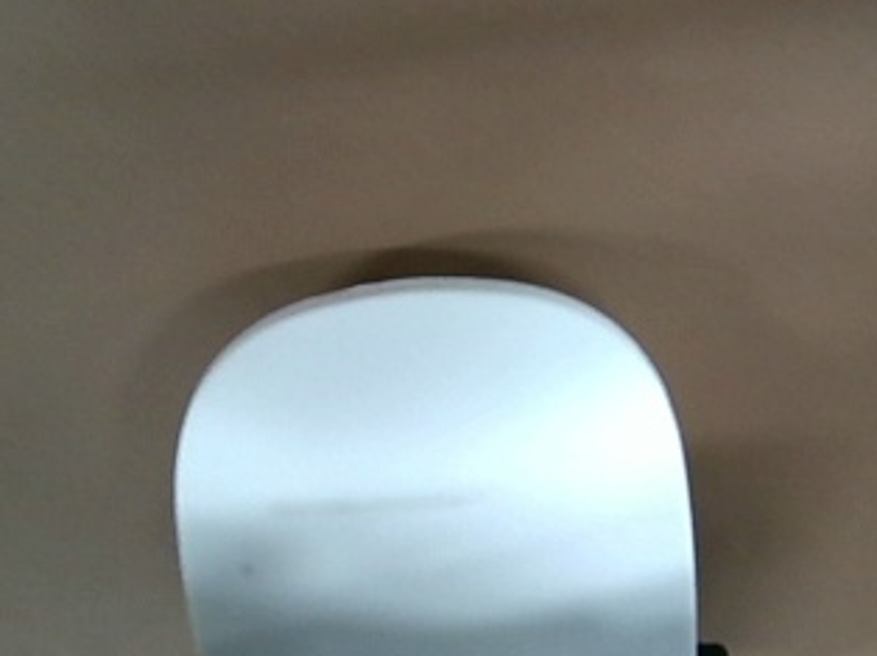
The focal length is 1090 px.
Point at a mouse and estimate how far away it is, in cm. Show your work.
Pixel: (434, 495)
Edge pixels: (190, 621), (694, 579)
Size in the image = sqrt((694 - 190)**2 + (621 - 579)**2) = 506 px
True size ~ 5.9 cm
Depth = focal length * true size / size in the image = 1090 * 5.9 / 506 = 12.7 cm
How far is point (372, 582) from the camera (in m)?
0.124
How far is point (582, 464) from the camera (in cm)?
12.1
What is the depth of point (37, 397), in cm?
13.5
